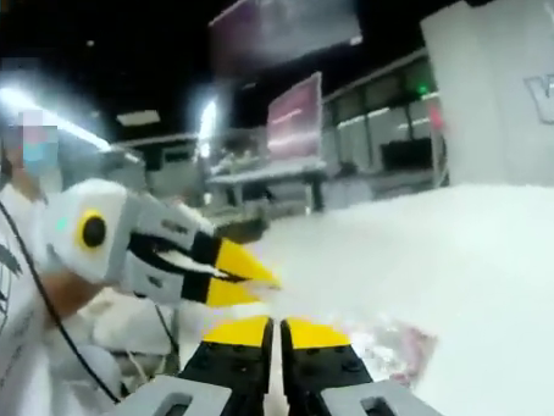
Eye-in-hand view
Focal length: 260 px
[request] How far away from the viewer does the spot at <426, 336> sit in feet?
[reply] Around 0.5 feet.
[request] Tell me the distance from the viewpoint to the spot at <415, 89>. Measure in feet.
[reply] Around 10.0 feet.
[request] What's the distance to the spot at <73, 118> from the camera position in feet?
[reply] Around 11.0 feet.
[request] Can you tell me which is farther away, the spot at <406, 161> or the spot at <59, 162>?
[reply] The spot at <59, 162>.
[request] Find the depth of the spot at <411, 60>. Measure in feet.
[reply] Around 9.7 feet.
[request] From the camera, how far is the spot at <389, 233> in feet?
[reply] Around 1.4 feet.
